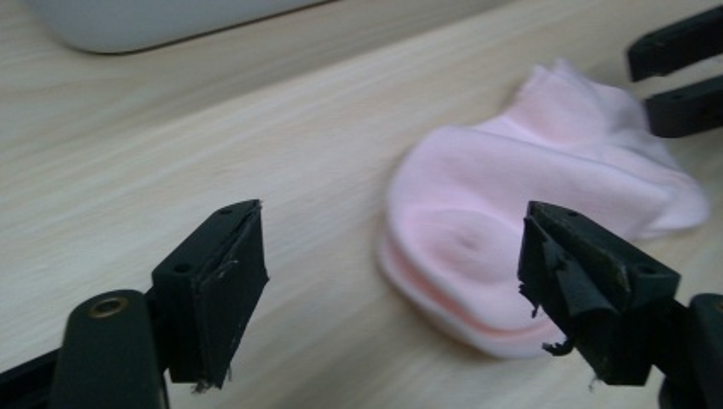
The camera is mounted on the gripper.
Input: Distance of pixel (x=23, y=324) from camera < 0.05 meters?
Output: no
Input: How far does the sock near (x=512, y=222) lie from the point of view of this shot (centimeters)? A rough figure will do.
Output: 15 centimeters
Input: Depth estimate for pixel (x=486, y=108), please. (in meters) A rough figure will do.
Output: 0.19 meters
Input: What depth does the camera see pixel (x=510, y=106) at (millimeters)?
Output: 190 millimeters
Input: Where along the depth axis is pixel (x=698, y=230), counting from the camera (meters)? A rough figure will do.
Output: 0.18 meters
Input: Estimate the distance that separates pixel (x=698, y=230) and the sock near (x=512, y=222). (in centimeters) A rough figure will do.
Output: 11 centimeters
